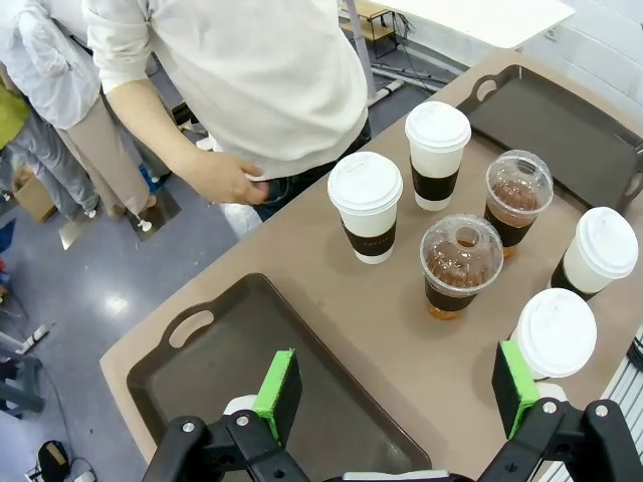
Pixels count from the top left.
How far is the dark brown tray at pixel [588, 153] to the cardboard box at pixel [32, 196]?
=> ~298.0 centimetres
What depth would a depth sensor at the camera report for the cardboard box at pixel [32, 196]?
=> ~201.3 centimetres
